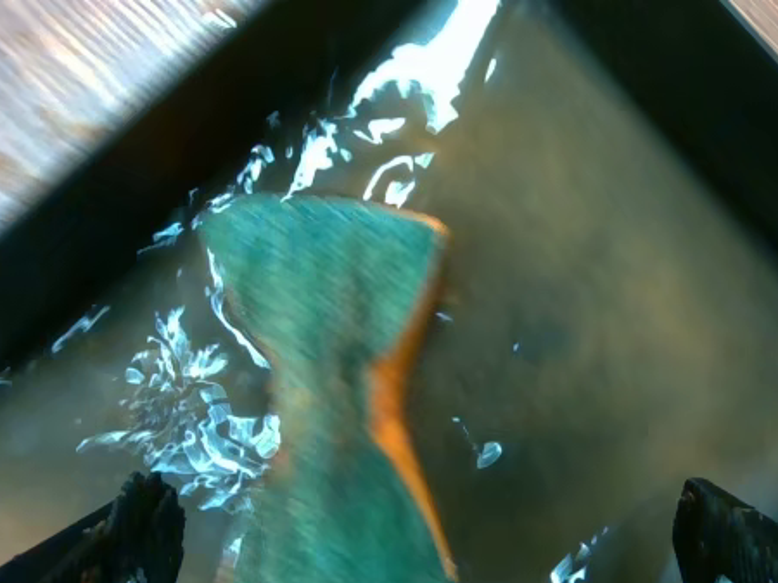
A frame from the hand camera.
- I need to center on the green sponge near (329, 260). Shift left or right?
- Left.
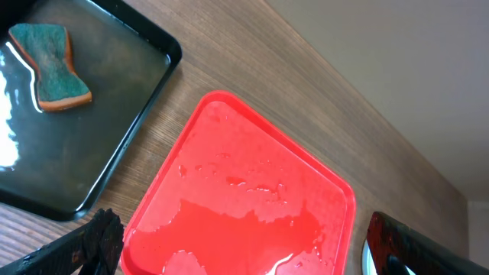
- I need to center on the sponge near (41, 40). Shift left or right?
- Left.
